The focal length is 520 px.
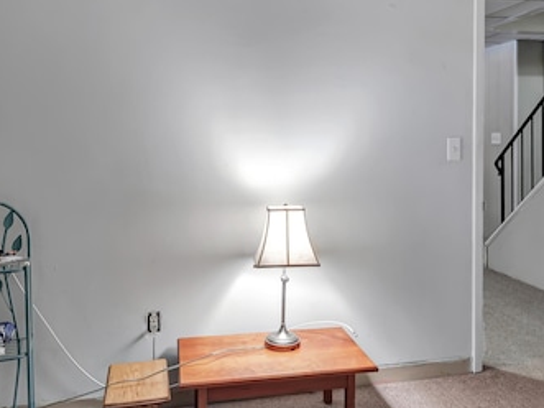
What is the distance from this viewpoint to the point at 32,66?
246 cm

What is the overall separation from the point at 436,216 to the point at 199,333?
151cm

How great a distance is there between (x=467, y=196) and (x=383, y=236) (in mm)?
568

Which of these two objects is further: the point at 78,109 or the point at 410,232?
the point at 410,232

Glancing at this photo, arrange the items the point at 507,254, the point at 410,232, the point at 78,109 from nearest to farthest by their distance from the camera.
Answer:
the point at 78,109, the point at 410,232, the point at 507,254

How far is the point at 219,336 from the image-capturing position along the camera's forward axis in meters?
2.70

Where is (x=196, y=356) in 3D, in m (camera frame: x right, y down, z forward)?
(-0.36, 0.72, 2.41)

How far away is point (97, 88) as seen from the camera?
8.35 feet

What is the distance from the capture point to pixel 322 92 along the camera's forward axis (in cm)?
288

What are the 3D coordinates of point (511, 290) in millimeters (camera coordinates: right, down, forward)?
(2307, 842, 5175)

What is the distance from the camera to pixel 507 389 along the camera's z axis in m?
2.95

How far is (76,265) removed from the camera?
8.29 feet

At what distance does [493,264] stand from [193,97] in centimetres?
464

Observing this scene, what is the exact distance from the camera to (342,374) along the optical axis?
2.32 meters

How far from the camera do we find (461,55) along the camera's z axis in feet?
10.2

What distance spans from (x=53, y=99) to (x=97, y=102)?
0.67 ft

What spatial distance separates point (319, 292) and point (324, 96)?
42.0 inches

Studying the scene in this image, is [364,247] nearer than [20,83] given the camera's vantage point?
No

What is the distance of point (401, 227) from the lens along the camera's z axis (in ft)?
9.94

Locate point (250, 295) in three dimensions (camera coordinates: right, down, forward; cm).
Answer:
(-12, 49, 280)

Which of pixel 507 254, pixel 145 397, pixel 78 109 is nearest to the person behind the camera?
pixel 145 397

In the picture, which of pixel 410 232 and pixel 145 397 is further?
pixel 410 232

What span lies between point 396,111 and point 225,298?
1406 mm
